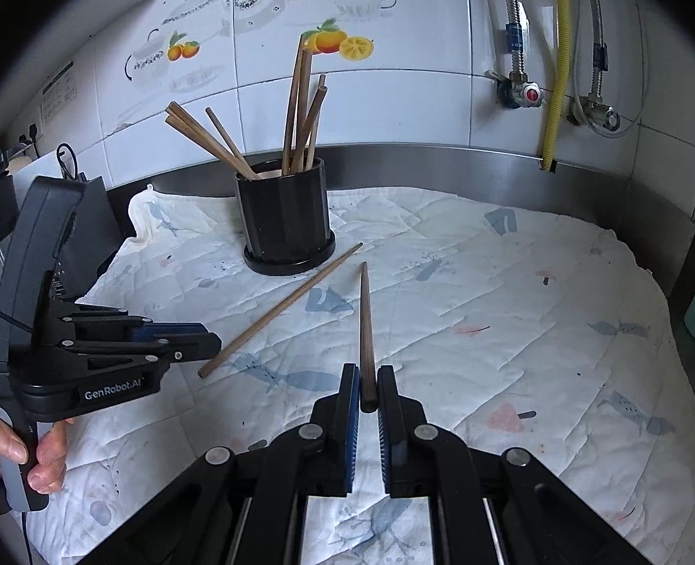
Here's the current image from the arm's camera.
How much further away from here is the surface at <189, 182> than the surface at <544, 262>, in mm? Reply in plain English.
The extra depth of the surface at <189, 182> over the surface at <544, 262> is 111 mm.
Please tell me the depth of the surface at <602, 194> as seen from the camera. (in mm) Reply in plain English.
The camera sees the surface at <602, 194> at a depth of 337 mm.
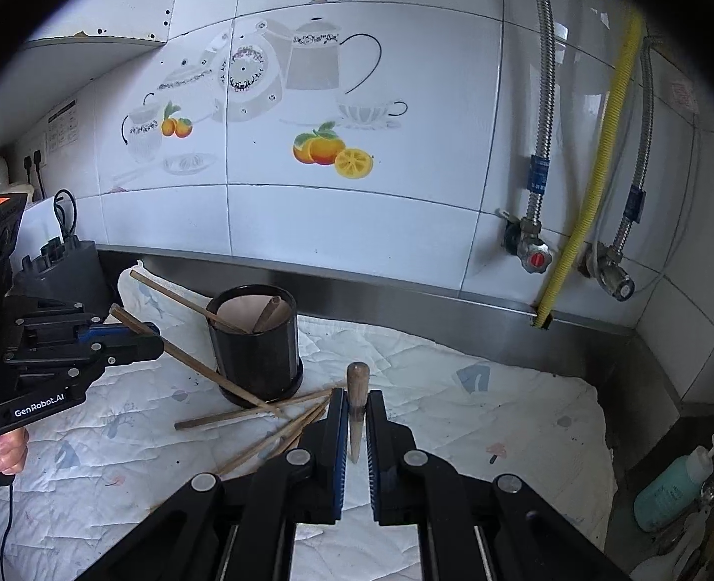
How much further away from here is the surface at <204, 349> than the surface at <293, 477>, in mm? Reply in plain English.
The extra depth of the surface at <204, 349> over the surface at <293, 477> is 337 mm.
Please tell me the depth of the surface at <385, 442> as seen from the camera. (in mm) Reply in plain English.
The camera sees the surface at <385, 442> at a depth of 85 mm.
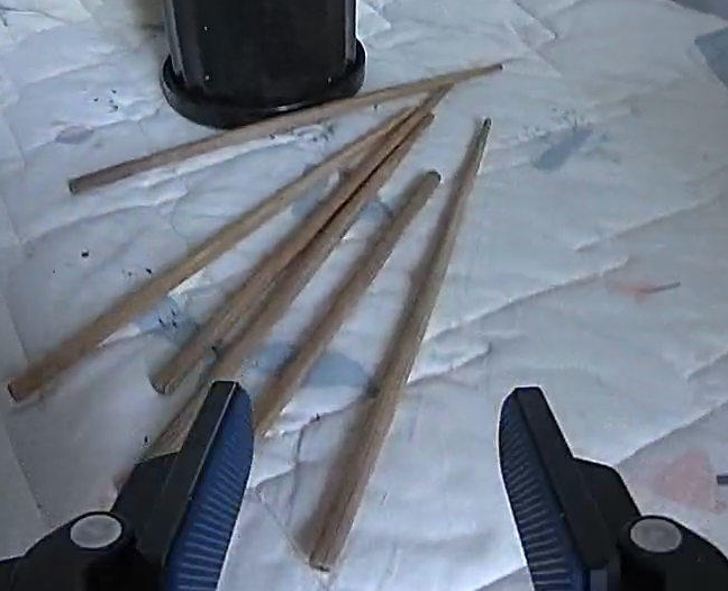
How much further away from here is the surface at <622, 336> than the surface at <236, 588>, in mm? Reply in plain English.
The extra depth of the surface at <622, 336> over the surface at <236, 588> is 64 mm.
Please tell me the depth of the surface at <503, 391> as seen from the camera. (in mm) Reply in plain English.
The camera sees the surface at <503, 391> at a depth of 231 mm.
